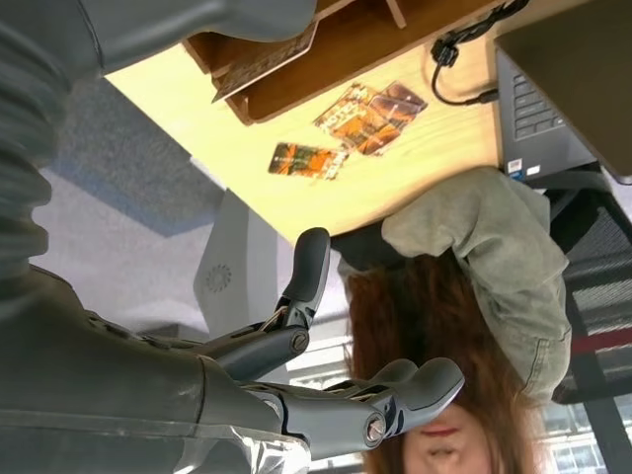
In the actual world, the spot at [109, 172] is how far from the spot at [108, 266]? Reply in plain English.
About 79 cm apart.

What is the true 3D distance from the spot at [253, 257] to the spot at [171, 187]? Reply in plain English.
Approximately 56 cm.

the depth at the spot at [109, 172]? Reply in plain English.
The camera is 158 cm from the spot at [109, 172].

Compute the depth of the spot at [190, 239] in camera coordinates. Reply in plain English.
Close to 205 cm.

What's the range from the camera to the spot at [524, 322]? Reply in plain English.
54 cm, roughly.

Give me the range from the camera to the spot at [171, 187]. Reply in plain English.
The camera is 169 cm from the spot at [171, 187].

